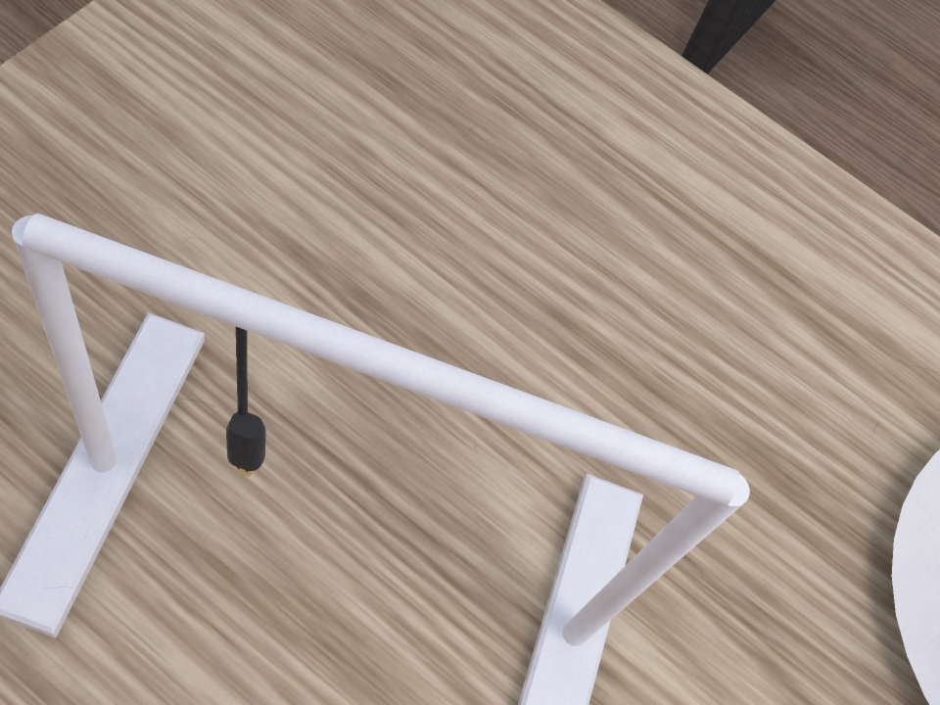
Depth check: is the plug at column 246, row 443 in front of the surface at column 54, row 498 from the camera's point of view?
Yes
Depth check: is the surface at column 196, row 274 in front of the surface at column 64, row 552 from the camera's point of view?
Yes
Depth check: is the surface at column 939, row 473 in front of the surface at column 348, row 349 from the camera's point of view?
No
Depth check: is the surface at column 707, row 519 in front of the surface at column 234, row 442 from the camera's point of view?
Yes
The surface at column 707, row 519 from the plug at column 246, row 443, distance? Answer in a sentence.
Measured in 3D, the distance from the surface at column 707, row 519 to the plug at column 246, row 443 is 17.3 centimeters.
